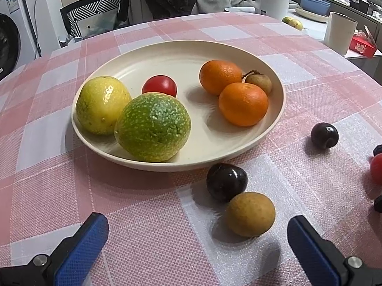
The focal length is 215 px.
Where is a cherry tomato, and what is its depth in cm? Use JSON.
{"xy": [159, 86], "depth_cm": 20.2}
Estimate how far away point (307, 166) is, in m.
0.17
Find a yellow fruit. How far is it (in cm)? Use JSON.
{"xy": [101, 105], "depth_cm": 16.4}
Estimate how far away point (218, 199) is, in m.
0.15
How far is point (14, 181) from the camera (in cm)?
16.9
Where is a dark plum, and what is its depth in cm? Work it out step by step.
Location: (225, 182)
Edge pixels: (208, 191), (241, 169)
Span in pixels = √((241 − 208)² + (191 − 169)²) = 40 px
Real span ≈ 2.9 cm
Distance from the camera = focal length × real span ÷ span in pixels = 215 × 2.9 ÷ 40 = 15.6 cm
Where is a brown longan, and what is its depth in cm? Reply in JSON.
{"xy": [249, 218], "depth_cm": 12.5}
